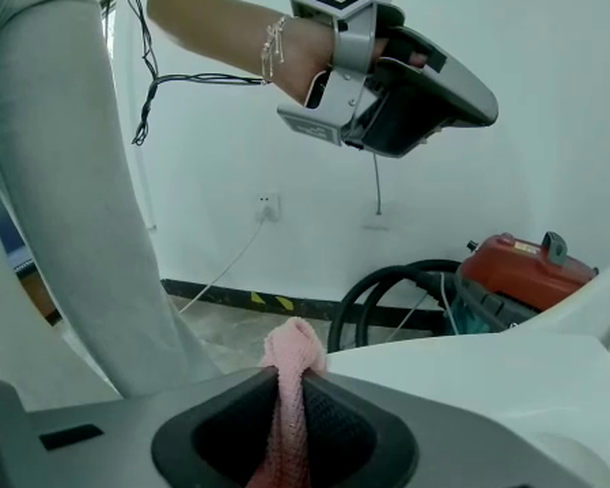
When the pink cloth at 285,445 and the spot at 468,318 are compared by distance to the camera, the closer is the pink cloth at 285,445.
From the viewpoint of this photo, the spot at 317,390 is 0.077 m away.
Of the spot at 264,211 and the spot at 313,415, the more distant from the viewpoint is the spot at 264,211.
